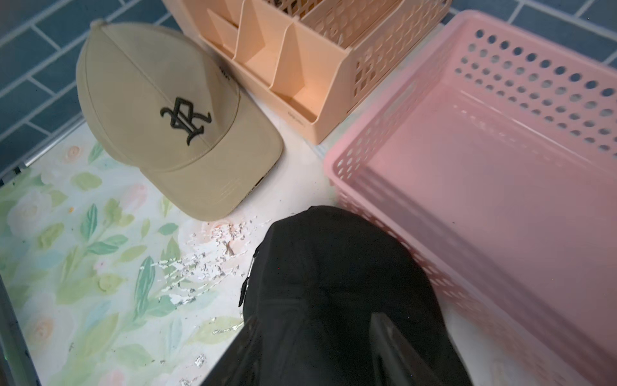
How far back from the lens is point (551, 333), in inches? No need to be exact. 8 in
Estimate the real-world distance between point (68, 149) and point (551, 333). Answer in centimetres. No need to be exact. 68 cm
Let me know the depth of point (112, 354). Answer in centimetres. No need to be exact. 25 cm
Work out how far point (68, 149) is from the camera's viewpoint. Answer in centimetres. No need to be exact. 35 cm
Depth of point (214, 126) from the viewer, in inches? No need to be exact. 11 in
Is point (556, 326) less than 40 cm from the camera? yes
